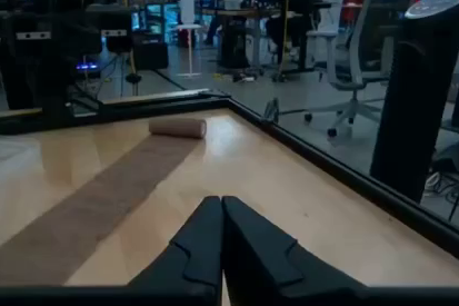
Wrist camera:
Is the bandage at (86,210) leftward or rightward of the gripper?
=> Left
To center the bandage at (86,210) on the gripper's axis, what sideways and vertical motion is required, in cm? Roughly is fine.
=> Left: 13 centimetres and down: 17 centimetres
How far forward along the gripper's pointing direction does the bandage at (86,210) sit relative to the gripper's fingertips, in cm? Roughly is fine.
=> Around 29 centimetres
